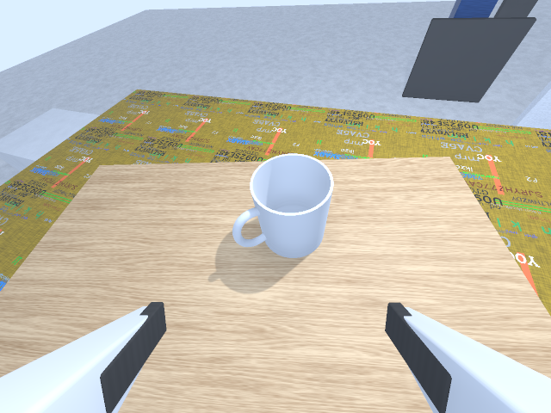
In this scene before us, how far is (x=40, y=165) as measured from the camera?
18.30 inches

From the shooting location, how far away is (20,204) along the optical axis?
1.306 ft

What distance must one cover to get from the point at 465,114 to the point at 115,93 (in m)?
2.997

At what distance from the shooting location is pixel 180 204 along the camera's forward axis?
36.3 cm

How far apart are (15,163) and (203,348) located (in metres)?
1.597

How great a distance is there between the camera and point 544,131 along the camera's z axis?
394mm

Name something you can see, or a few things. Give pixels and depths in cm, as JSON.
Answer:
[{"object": "mug", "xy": [288, 194], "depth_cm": 31.6}]

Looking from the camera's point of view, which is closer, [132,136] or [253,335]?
[253,335]

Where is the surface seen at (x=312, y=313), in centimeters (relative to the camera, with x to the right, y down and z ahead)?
(4.4, 12.5, 24.7)

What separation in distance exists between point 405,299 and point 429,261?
63mm

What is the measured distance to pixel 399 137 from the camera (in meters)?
0.418

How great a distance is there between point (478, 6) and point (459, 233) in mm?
1712

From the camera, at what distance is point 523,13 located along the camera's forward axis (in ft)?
5.221

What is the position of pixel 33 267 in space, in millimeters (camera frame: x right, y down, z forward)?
(-361, 91, 315)

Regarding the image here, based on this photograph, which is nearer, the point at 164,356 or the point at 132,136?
the point at 164,356

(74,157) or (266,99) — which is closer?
(74,157)

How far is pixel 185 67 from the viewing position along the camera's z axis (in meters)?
2.345

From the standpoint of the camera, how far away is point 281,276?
10.83 inches
